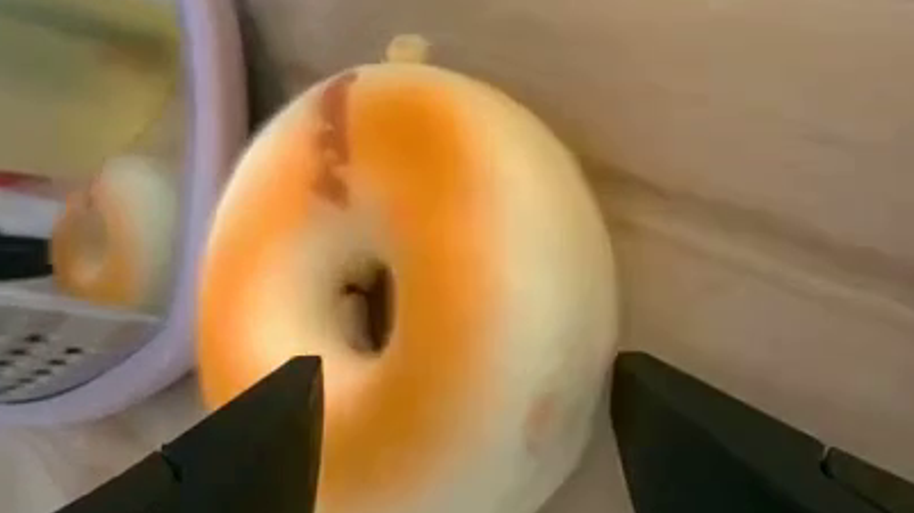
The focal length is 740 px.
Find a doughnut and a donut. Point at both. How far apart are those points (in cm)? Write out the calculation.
Doughnut: pixel (115, 240), depth ≈ 15.6 cm
Donut: pixel (409, 261), depth ≈ 10.7 cm
Gap across the image ≈ 6.3 cm
Depth gap = 15.6 − 10.7 = 4.9 cm
Total distance = √(gap across the image² + depth gap²) = √(6.3² + 4.9²) = 8.0 cm
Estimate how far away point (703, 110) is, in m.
0.105
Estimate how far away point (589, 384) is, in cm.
10.5
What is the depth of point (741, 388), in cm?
9.9
